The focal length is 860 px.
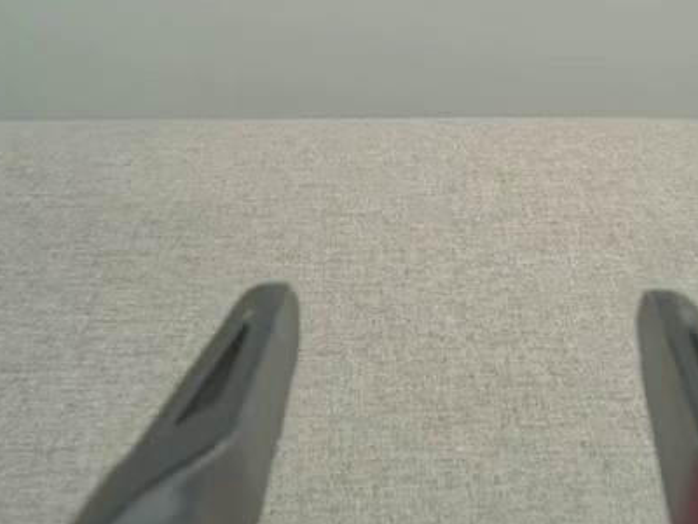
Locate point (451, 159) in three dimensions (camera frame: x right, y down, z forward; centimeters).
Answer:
(4.4, -4.4, 36.4)

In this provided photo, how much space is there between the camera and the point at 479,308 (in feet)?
0.901

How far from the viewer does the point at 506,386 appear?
245 mm

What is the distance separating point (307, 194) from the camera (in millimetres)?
333

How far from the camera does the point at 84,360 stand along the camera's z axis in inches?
10.06

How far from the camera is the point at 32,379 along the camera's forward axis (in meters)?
0.248

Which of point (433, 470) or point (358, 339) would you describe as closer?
point (433, 470)

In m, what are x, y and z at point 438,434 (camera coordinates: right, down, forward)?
(0.024, 0.046, 0.231)

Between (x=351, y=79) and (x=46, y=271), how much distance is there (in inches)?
13.03

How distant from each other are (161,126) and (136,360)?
16.9 centimetres

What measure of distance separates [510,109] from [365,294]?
345 millimetres

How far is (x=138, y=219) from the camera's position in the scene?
31.7 cm

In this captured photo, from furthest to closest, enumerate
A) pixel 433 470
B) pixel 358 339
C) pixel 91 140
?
1. pixel 91 140
2. pixel 358 339
3. pixel 433 470

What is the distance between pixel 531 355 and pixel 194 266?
0.377ft

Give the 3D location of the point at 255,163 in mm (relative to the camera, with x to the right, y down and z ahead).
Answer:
(-39, -41, 362)

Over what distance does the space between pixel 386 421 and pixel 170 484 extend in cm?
15.9

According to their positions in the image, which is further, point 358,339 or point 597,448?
point 358,339

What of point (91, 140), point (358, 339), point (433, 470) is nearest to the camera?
point (433, 470)

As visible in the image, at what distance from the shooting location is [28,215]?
31.9 centimetres

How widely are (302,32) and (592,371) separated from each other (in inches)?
14.70

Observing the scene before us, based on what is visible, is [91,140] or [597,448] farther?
[91,140]

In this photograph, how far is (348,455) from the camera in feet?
0.742

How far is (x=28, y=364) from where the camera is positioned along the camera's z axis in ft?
0.830
